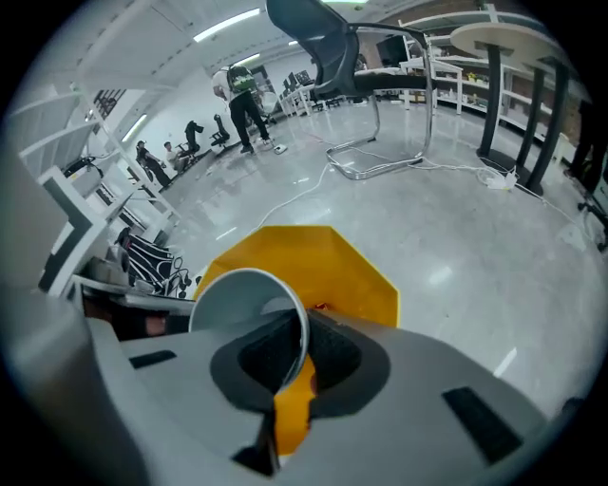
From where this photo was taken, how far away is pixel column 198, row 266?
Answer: 66.7 cm, roughly.
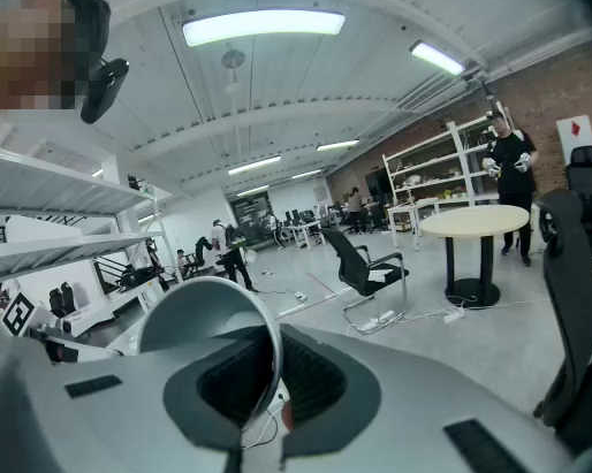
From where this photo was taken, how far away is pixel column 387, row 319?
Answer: 146.5 cm, roughly.
